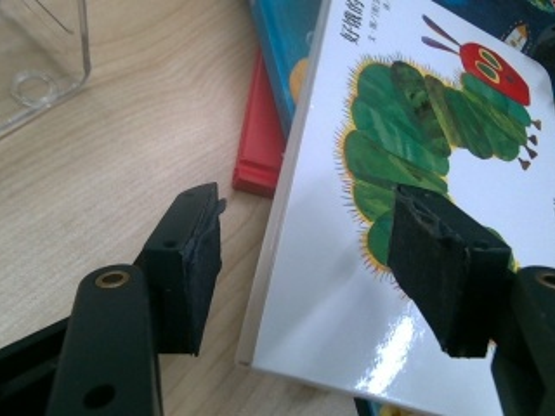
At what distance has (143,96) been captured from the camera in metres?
0.16

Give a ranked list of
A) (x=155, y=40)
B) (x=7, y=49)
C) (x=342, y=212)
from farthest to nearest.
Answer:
(x=155, y=40) → (x=7, y=49) → (x=342, y=212)

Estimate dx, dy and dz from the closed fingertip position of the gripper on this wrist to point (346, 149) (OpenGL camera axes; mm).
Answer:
(15, 21, -10)

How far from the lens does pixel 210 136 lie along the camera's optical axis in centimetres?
16.1

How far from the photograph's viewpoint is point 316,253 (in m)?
0.10

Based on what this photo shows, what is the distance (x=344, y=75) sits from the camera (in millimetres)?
144

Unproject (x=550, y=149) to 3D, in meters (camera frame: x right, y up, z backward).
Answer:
(0.128, 0.027, -0.178)

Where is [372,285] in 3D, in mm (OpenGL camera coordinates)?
(27, -22, -107)

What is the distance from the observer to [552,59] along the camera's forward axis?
206 millimetres

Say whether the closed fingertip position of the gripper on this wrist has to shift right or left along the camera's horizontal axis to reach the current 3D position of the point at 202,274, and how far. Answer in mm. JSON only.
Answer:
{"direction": "left", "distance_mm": 23}

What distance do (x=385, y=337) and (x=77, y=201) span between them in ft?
0.37

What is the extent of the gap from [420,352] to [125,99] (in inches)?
5.53

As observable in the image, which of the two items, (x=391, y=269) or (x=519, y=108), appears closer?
(x=391, y=269)

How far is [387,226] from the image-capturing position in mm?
120

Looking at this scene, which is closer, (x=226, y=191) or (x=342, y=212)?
(x=342, y=212)

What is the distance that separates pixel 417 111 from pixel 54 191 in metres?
0.14

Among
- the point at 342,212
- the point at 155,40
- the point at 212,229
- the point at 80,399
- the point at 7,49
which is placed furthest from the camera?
the point at 155,40

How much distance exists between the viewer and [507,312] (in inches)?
2.82

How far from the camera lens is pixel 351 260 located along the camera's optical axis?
108 mm

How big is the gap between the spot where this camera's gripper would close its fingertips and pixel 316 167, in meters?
0.02

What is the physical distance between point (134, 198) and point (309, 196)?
70mm

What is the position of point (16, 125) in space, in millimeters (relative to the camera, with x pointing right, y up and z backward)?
(-95, 30, -134)

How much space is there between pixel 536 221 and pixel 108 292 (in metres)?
0.16

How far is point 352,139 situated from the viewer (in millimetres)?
125

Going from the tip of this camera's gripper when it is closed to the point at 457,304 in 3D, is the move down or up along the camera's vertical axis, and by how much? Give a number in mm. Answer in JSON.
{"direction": "down", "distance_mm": 17}

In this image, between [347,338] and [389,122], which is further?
[389,122]

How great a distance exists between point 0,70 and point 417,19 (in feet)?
0.57
